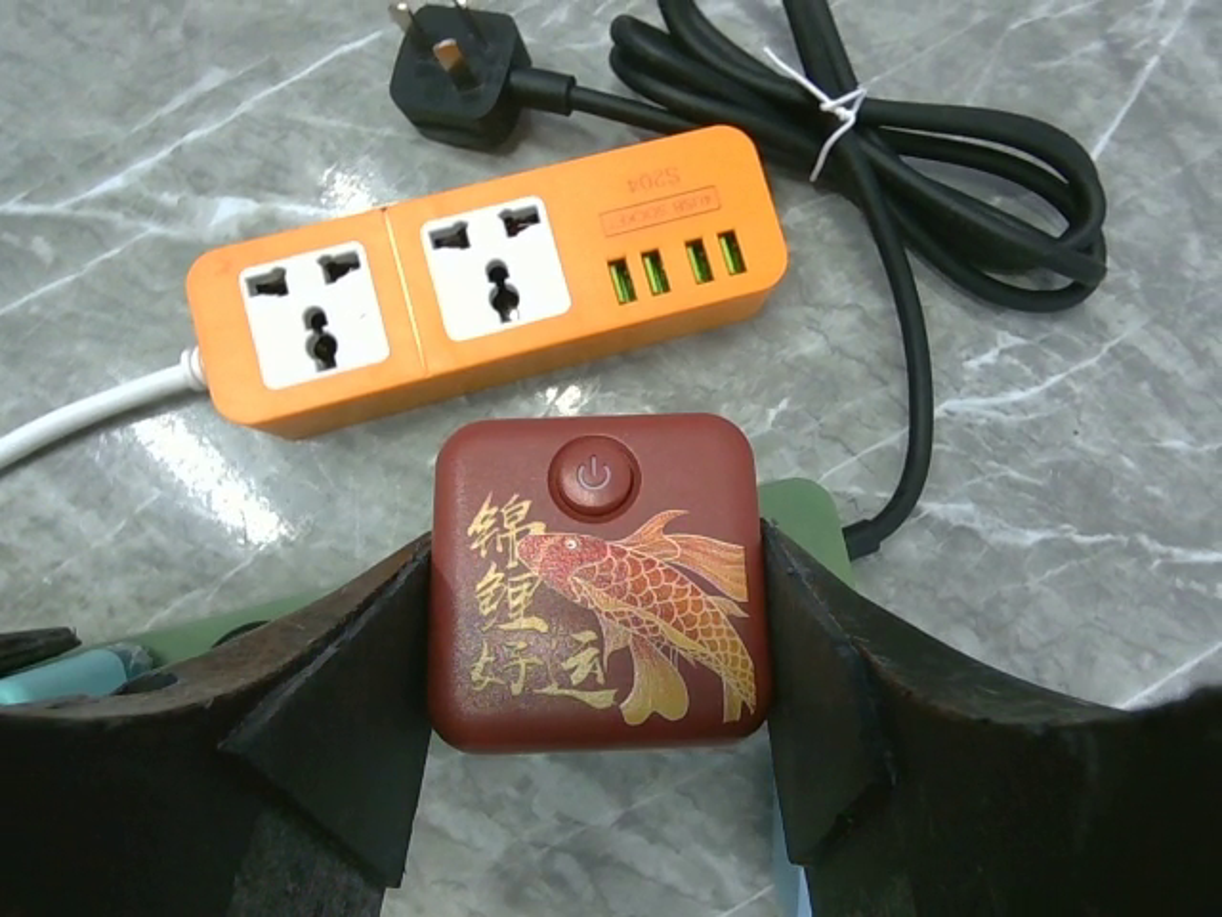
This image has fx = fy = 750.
Query: I need the width of the orange power strip.
1) 0.8 inches
2) 3.4 inches
3) 2.1 inches
4) 1.3 inches
Result: 3
Query: How long is the orange power strip, as best you can tell?
1) 6.2 inches
2) 12.2 inches
3) 24.0 inches
Result: 1
Query: Camera distance of the orange power strip?
1) 7.9 inches
2) 1.7 inches
3) 4.7 inches
4) 2.8 inches
Result: 1
